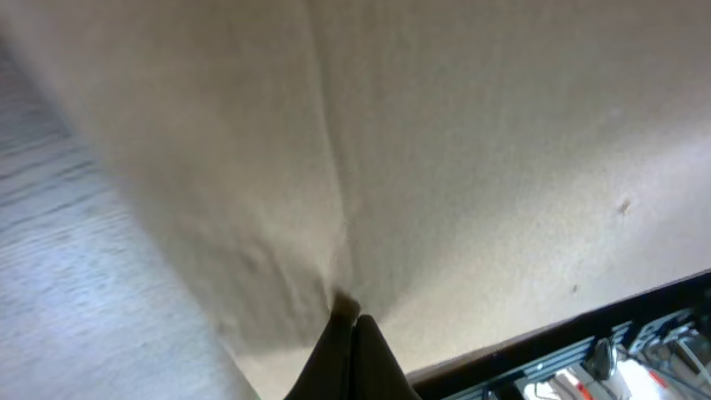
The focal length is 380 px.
<question>Would you say the spot at pixel x=267, y=258 is behind the spot at pixel x=272, y=33, depth-wise, from the camera's view?</question>
<answer>yes</answer>
<question>Would you say the spot at pixel x=458, y=381 is behind the spot at pixel x=41, y=178, depth-wise, from the camera's view?</question>
<answer>yes</answer>
<question>Would you say the spot at pixel x=340, y=161 is behind the spot at pixel x=71, y=34, depth-wise, from the camera's view?</question>
<answer>yes</answer>
